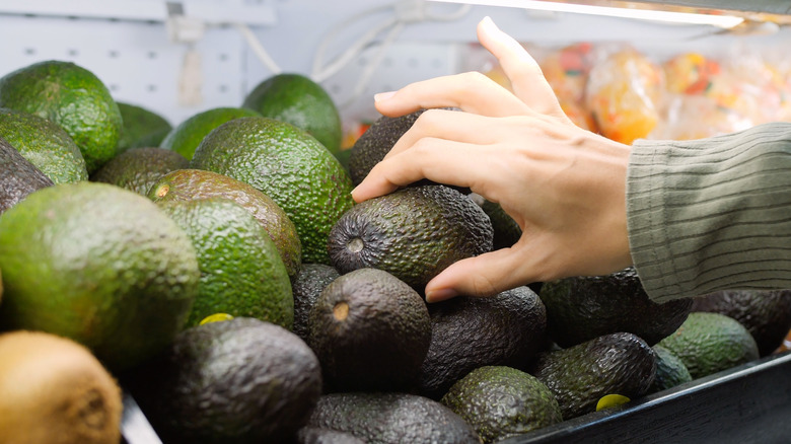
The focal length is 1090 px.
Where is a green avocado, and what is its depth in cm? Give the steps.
Position in the image: (282, 173)
Opposite edges: (217, 127), (339, 216)
Size in pixels = √((339 − 217)² + (216 − 127)²) = 151 px
Physical size ≈ 8.9 cm
Depth = focal length × physical size / size in pixels = 1090 × 8.9 / 151 = 64.2 cm
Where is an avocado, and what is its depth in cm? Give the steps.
Position in the image: (411, 233)
Opposite edges: (328, 245), (490, 223)
Size in pixels = √((490 − 328)² + (245 − 223)²) = 163 px
Physical size ≈ 9.1 cm
Depth = focal length × physical size / size in pixels = 1090 × 9.1 / 163 = 60.9 cm
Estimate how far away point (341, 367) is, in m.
0.54
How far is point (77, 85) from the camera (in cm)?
69.4
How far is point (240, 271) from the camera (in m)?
0.54
